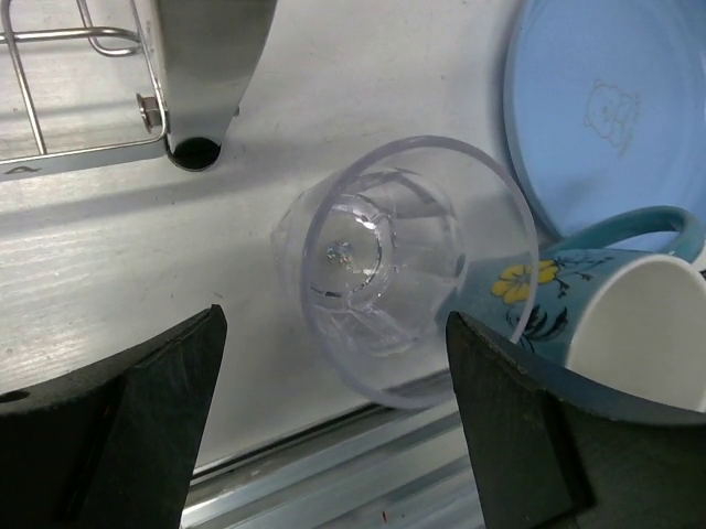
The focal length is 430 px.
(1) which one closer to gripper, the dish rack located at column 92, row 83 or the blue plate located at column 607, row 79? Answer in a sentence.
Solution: Of the dish rack located at column 92, row 83 and the blue plate located at column 607, row 79, the one the claw is nearest to is the dish rack.
